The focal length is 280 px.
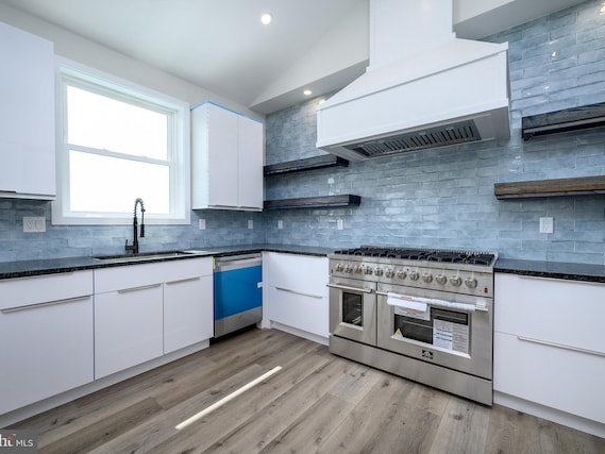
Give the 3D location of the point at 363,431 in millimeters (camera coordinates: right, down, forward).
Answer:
(352, 1181, 1640)

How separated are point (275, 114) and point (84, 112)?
219cm

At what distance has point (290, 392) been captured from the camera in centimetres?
201

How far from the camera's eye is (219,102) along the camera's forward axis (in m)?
3.50

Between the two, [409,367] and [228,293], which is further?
[228,293]

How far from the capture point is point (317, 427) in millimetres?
1664

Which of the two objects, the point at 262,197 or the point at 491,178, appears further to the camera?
the point at 262,197

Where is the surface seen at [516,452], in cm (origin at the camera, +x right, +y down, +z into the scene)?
(111, 117, 146)

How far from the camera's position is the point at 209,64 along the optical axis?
302 cm

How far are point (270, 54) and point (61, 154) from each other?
223cm

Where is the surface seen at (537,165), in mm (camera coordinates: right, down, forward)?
(1784, -467, 2143)

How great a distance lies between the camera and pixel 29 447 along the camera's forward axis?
58.9 inches

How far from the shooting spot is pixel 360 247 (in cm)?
302

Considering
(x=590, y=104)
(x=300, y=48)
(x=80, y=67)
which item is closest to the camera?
(x=590, y=104)

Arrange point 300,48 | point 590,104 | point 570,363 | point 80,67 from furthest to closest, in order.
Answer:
point 300,48 > point 80,67 > point 590,104 > point 570,363

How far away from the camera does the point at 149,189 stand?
2985mm

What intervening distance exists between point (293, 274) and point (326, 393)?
3.89 feet

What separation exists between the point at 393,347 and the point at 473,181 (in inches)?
60.5

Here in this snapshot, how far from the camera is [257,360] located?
8.09 feet

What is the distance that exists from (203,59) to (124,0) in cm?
80

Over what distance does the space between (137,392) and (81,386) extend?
36 centimetres

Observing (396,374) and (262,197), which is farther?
(262,197)

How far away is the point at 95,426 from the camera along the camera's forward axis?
1.67 m
